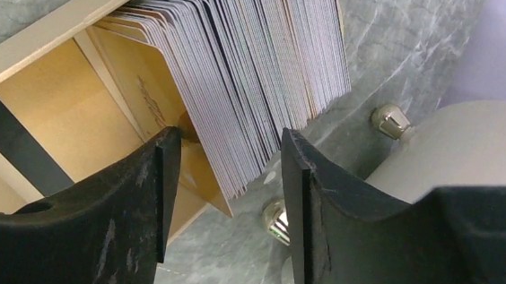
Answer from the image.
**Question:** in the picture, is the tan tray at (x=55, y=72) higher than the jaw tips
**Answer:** yes

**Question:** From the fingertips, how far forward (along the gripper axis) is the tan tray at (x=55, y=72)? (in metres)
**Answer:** about 0.028 metres

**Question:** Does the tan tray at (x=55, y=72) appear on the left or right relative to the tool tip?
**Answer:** left

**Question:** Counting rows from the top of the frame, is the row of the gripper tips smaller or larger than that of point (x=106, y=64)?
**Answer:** larger

